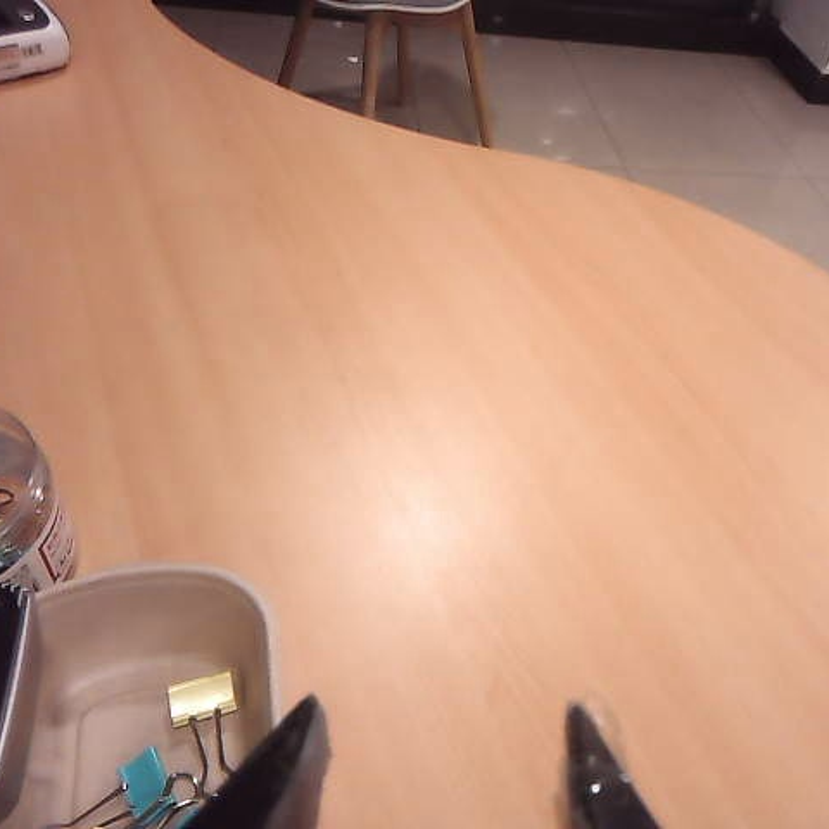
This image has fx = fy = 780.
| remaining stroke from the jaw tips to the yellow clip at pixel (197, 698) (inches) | 6 |
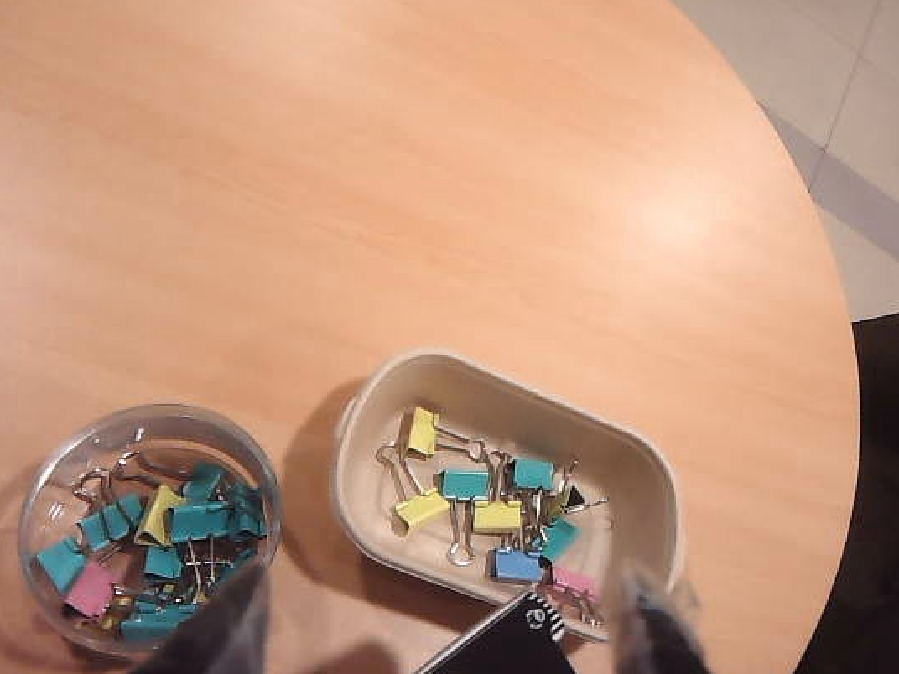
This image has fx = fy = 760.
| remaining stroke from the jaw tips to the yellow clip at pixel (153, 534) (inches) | 7 |
